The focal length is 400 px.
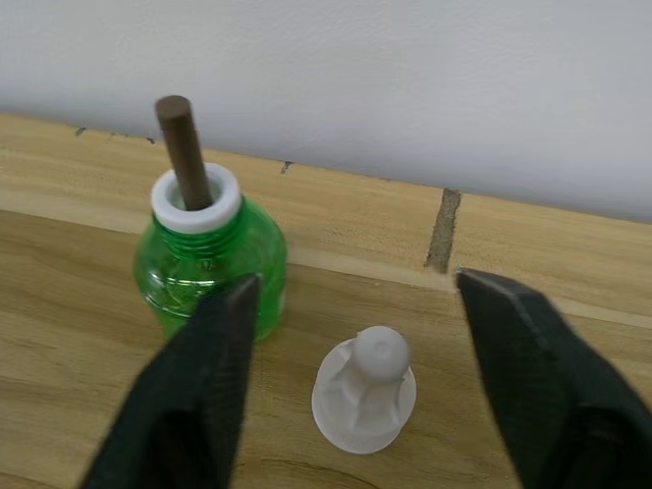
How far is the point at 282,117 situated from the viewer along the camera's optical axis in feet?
0.646

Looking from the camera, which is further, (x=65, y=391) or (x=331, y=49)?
(x=331, y=49)

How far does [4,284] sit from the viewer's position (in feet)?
0.459

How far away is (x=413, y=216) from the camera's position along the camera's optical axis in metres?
0.174

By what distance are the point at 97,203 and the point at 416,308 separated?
0.449 ft

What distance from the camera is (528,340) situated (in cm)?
7.2

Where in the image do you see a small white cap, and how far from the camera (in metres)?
(364,402), 0.107 metres

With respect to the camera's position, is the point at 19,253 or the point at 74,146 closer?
the point at 19,253

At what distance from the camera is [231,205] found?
0.096 meters

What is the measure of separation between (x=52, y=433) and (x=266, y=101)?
154 mm

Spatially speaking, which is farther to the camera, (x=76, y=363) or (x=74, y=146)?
(x=74, y=146)

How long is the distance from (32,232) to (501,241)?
0.624 ft

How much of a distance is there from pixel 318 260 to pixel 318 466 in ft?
0.238

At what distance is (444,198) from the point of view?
183 mm

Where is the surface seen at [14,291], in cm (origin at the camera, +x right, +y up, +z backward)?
(-11.0, -1.8, -13.8)

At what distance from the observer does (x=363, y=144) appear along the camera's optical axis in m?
0.199

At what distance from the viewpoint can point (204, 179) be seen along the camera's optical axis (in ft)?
0.300

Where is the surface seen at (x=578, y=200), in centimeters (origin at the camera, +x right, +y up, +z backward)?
(13.1, 2.1, -20.5)
